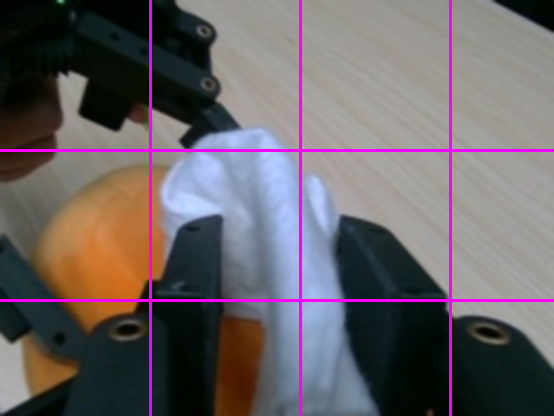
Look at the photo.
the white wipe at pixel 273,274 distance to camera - 81 mm
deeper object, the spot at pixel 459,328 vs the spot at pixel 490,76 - the spot at pixel 490,76
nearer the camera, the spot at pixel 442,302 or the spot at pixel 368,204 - the spot at pixel 442,302
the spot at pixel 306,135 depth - 344 mm
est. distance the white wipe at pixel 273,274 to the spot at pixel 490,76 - 416 mm
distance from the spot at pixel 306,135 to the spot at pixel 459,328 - 283 mm
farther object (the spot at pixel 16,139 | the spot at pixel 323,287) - the spot at pixel 16,139
